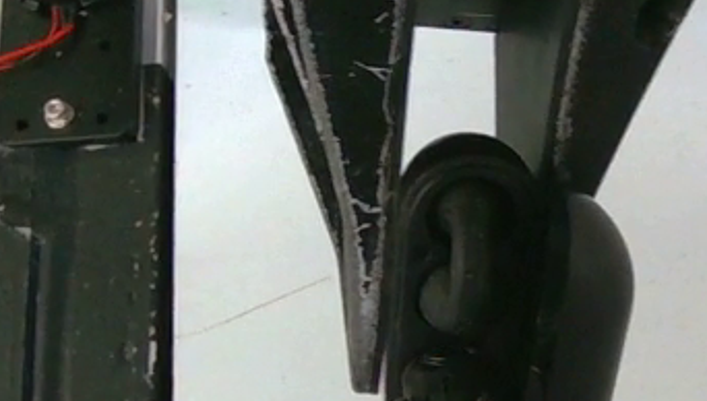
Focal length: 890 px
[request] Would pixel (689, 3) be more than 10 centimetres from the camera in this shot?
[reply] yes
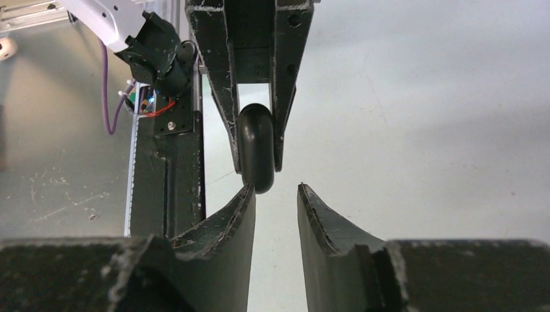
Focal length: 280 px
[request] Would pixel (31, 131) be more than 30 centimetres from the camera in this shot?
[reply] yes
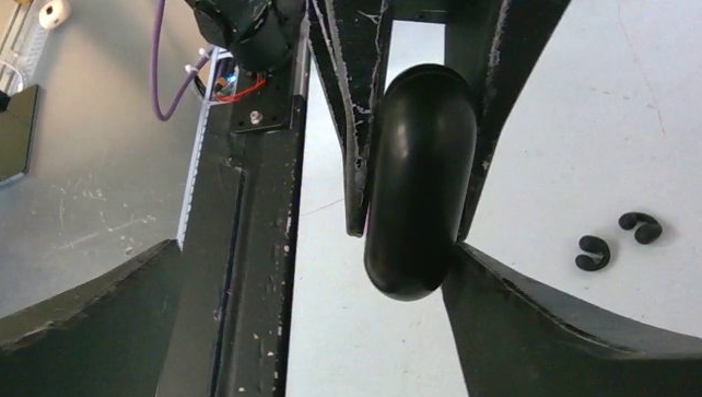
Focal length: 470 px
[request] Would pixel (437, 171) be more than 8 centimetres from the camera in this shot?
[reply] yes
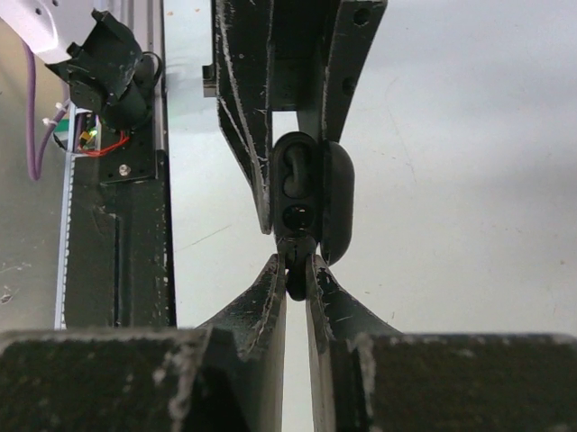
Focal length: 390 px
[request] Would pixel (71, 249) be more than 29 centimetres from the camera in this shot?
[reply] yes
